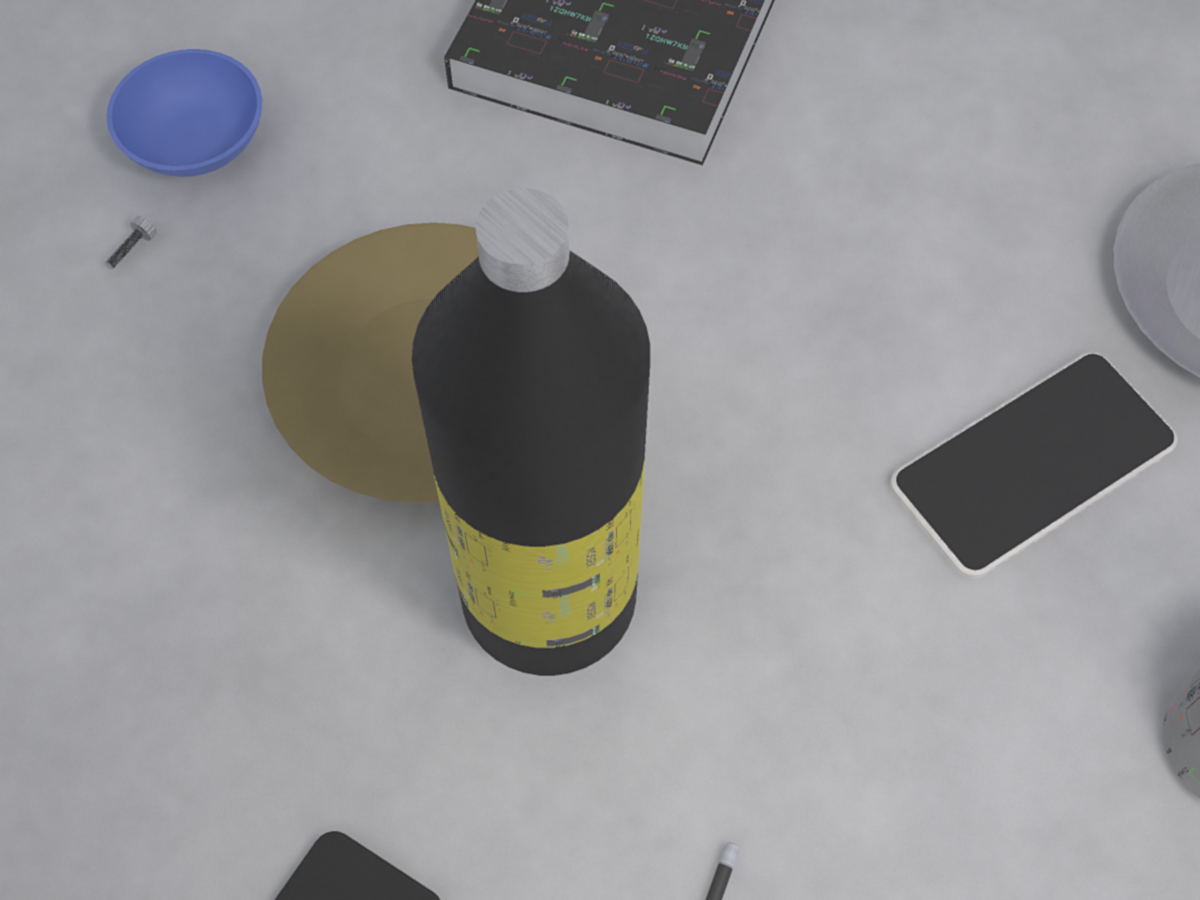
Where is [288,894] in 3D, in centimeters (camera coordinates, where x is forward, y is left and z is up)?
(69.6, 14.1, -20.1)

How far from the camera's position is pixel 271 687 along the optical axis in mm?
750

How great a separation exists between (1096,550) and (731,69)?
34.1 cm

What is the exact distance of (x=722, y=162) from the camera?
89.8 centimetres

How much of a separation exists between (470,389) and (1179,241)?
505 mm

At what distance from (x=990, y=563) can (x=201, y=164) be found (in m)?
0.479

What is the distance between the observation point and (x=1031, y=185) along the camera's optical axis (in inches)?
35.05

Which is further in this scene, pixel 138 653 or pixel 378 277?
pixel 378 277

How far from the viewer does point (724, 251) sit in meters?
0.869

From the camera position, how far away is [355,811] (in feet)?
2.368

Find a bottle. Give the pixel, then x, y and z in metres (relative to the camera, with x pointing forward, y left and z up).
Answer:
[537,438], at (0.542, 0.022, 0.004)

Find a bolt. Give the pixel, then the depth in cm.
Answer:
(138, 233), 86.2 cm

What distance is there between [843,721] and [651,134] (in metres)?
0.358

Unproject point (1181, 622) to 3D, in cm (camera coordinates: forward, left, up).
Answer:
(76.6, -28.9, -8.6)

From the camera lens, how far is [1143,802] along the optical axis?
72.4 cm

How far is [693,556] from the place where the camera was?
78.2cm

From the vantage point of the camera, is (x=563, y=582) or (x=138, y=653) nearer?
(x=563, y=582)

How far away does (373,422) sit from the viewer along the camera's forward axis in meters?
0.813

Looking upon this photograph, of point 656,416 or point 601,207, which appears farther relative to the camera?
point 601,207
